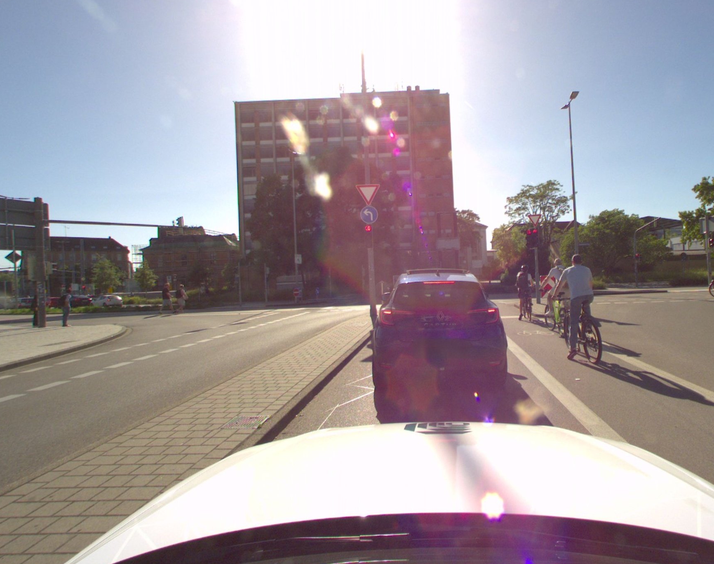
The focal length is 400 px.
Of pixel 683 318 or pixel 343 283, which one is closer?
pixel 683 318

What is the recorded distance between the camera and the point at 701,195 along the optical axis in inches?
1543

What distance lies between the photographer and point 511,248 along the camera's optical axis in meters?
71.0

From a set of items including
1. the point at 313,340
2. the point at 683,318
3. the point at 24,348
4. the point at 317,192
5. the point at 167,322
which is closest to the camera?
the point at 313,340

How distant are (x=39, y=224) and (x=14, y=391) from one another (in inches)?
723

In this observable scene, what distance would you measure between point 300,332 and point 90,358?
4563 mm

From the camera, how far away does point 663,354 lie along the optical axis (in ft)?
20.5

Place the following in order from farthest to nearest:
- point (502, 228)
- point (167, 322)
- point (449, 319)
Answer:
1. point (502, 228)
2. point (167, 322)
3. point (449, 319)

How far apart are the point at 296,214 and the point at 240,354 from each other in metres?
45.5

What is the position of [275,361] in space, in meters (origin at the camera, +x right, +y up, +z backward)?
(-1.27, -1.29, -7.05)

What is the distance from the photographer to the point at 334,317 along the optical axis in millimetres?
15875

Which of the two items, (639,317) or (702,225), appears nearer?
(639,317)

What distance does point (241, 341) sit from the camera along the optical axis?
429 inches

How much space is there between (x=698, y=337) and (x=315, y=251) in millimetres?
45536

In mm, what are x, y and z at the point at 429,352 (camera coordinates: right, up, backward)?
(921, -857, -4884)

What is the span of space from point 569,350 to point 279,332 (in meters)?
8.20

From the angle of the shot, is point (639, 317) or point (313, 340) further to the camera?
point (639, 317)

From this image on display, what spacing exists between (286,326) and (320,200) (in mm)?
39429

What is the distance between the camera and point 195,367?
7.85 m

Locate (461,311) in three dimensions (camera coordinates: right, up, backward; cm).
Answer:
(132, -36, -485)

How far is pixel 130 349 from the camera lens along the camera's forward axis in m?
11.2

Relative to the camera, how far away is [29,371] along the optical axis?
925 cm

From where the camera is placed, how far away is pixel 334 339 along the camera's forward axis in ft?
29.6
